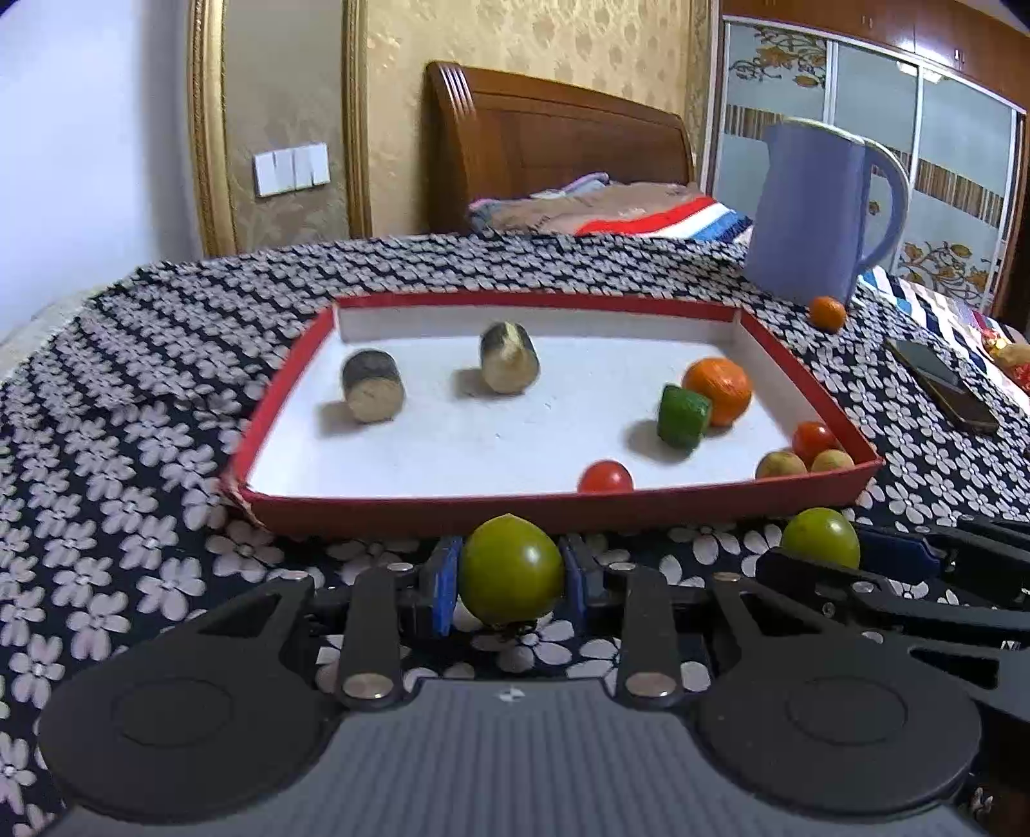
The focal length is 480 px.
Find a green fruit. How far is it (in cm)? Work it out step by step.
Location: (512, 570)
Opposite edges: (501, 515), (519, 624)
Size in the image = sqrt((519 - 501)^2 + (624 - 515)^2) = 110 px
True size: about 3.3 cm
Distance from the camera = focal length * true size / size in the image = 480 * 3.3 / 110 = 14.4 cm
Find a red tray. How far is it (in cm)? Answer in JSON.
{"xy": [554, 509], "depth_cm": 19.0}
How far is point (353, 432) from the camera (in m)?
0.259
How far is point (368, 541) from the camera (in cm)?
20.0
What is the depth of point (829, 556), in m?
0.140
